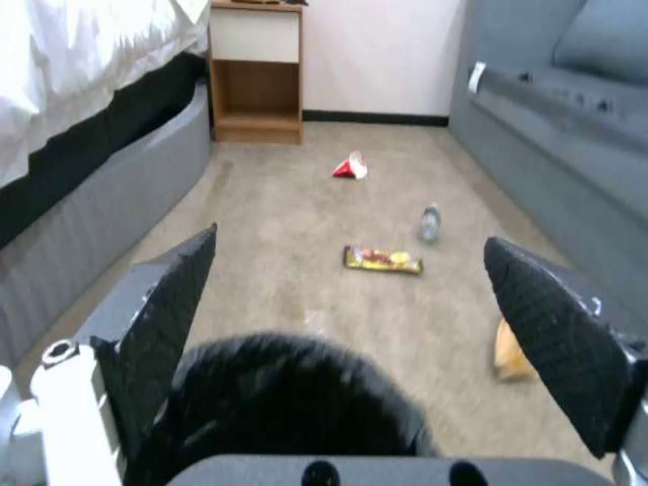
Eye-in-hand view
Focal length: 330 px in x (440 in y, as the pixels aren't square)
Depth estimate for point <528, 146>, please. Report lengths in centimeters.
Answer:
About 111 centimeters.
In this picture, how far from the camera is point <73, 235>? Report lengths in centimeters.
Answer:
About 71 centimeters.
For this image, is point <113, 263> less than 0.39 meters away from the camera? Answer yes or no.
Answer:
No.
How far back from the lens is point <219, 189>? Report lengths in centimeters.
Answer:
About 117 centimeters.
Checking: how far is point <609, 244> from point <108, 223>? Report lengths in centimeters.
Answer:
About 123 centimeters.
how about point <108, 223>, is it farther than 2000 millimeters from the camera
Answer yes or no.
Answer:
No.
